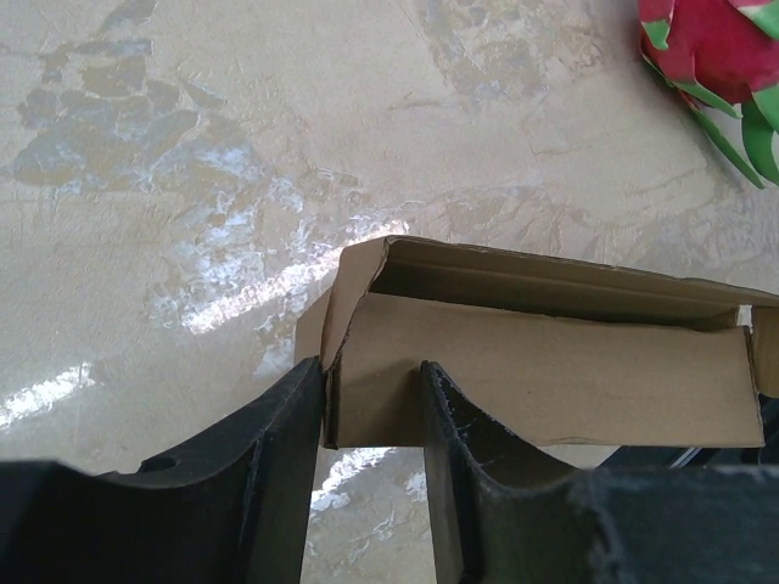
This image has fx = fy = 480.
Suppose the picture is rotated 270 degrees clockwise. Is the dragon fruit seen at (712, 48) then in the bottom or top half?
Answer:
Top
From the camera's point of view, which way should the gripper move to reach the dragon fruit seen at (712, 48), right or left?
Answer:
Right
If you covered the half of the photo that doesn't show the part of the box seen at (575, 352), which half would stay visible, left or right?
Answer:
Right
